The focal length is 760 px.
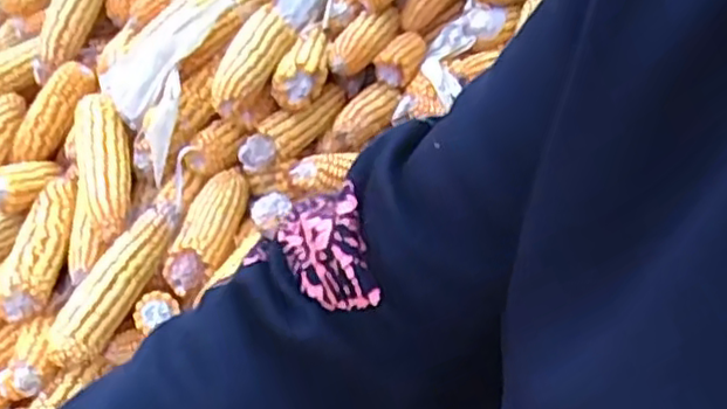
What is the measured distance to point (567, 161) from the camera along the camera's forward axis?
0.216 meters

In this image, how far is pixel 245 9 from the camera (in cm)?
69.3

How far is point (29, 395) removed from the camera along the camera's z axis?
0.657m

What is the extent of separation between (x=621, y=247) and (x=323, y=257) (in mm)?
118

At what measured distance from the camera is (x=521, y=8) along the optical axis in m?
0.764

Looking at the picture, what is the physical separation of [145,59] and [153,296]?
0.211 meters

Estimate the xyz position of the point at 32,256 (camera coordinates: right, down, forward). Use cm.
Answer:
(-28.6, 4.5, 66.5)

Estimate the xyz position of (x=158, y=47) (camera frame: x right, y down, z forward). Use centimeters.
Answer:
(-18.1, -13.9, 67.7)

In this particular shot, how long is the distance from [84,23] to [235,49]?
0.199 m

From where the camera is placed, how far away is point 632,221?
200 millimetres

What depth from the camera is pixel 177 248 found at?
0.660m

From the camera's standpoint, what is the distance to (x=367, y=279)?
0.906ft

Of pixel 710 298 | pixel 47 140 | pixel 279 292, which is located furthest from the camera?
pixel 47 140

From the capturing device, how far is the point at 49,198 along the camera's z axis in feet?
2.294

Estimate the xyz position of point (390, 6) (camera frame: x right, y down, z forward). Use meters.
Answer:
(0.026, -0.190, 0.728)

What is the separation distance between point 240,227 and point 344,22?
216mm

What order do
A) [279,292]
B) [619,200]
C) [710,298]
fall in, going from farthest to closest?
[279,292] → [619,200] → [710,298]

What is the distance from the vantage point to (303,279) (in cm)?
28.9

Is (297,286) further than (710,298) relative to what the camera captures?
Yes

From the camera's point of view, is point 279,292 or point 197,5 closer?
point 279,292

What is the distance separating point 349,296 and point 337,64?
1.484 ft

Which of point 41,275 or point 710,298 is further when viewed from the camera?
point 41,275

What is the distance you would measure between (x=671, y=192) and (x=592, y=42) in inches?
1.88
